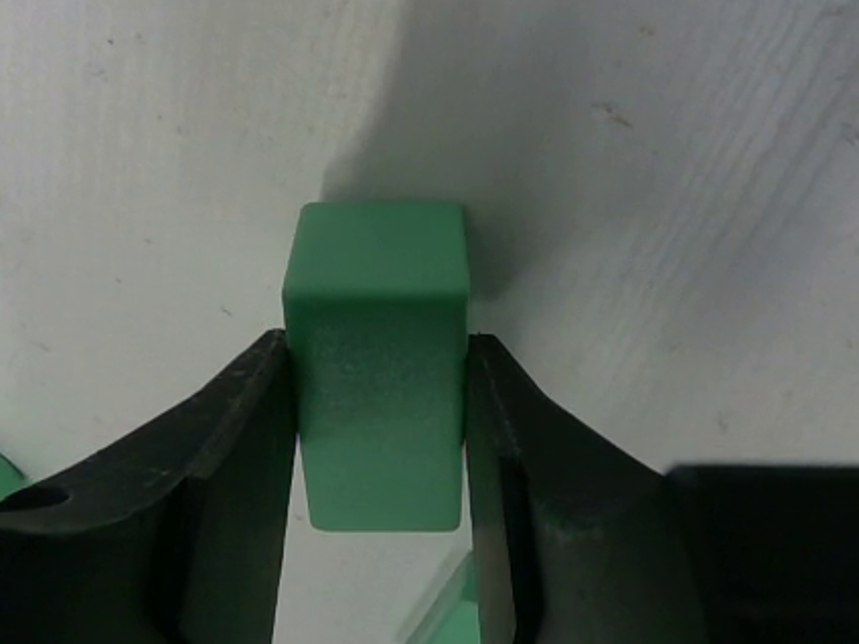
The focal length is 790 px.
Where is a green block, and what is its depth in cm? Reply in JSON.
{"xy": [375, 274], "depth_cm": 13.1}
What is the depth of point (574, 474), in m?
0.080
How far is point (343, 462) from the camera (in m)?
0.148
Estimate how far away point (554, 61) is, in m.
0.130
